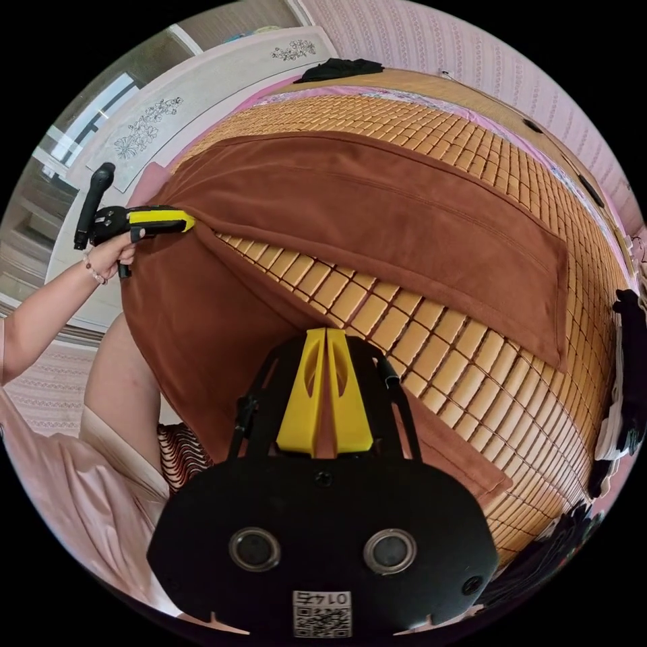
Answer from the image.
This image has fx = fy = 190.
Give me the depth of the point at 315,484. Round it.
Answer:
4 cm
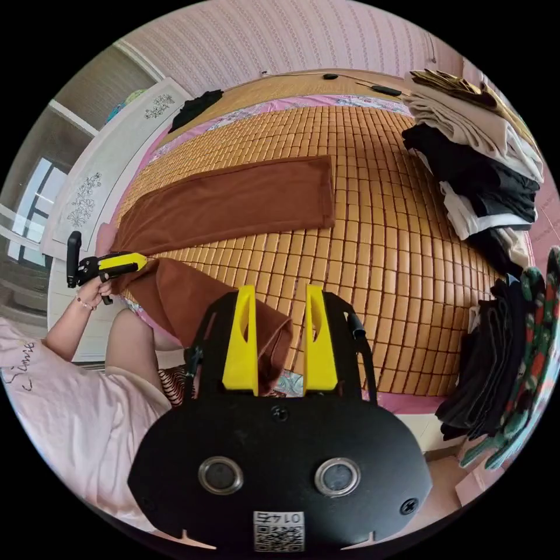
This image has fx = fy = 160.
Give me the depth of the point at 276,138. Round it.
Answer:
35 cm
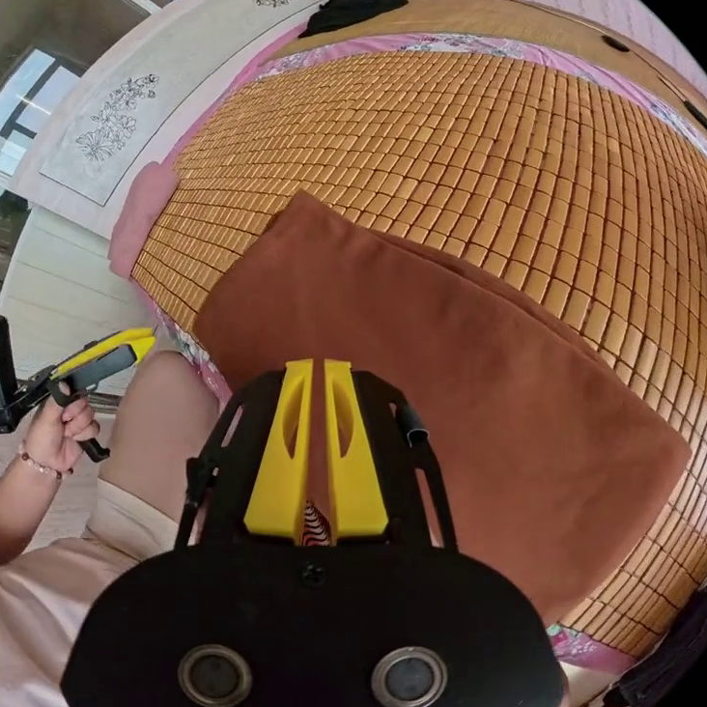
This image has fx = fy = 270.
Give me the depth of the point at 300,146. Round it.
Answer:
40 cm
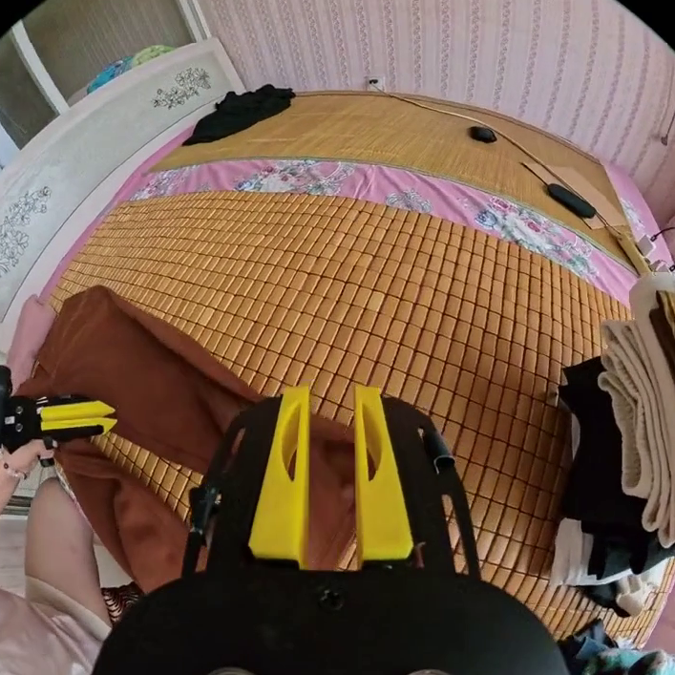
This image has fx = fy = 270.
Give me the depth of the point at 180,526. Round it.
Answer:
26 cm
